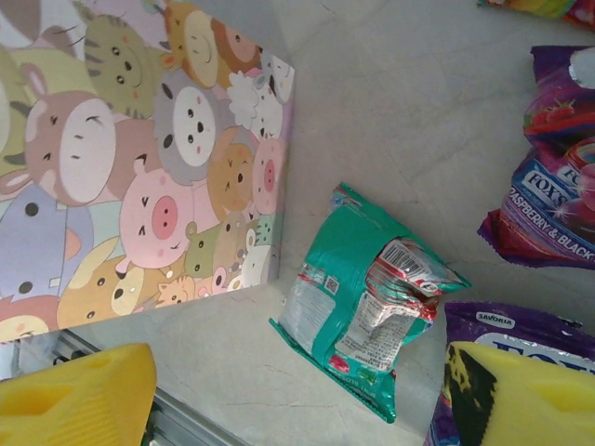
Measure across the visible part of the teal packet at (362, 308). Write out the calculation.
Real size ≈ 12.7 cm
Endpoints: (326, 372), (407, 229)
Size in pixels = sqrt((407 - 326)^2 + (372 - 229)^2) = 164 px
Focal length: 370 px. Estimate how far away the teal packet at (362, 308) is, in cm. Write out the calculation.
Depth = focal length * real size / size in pixels = 370 * 12.7 / 164 = 28.7 cm
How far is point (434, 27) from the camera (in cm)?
28.7
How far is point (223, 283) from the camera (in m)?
0.30
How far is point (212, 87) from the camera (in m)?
0.26
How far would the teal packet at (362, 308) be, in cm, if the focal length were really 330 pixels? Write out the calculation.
Depth = focal length * real size / size in pixels = 330 * 12.7 / 164 = 25.6 cm
